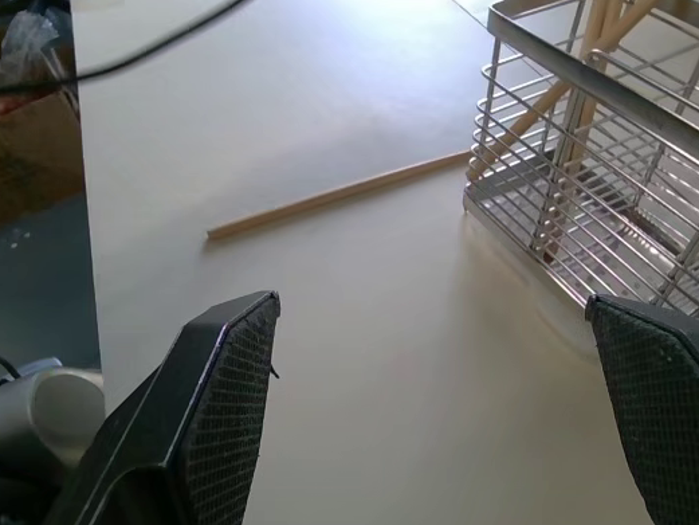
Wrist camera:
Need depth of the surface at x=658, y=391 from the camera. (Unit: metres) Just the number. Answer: 0.075
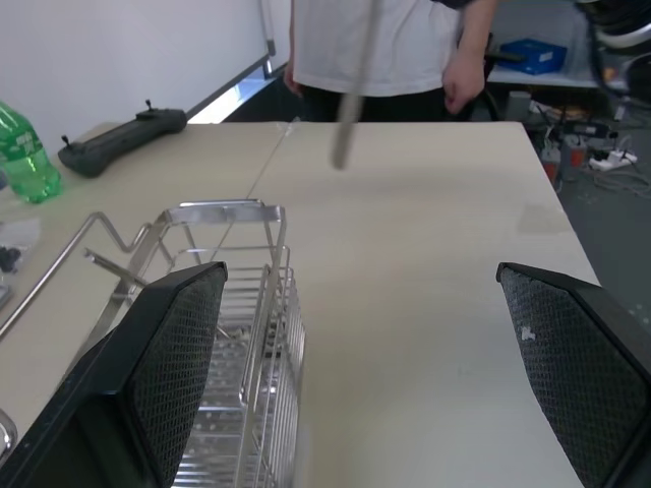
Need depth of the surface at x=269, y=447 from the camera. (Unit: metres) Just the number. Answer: 0.219
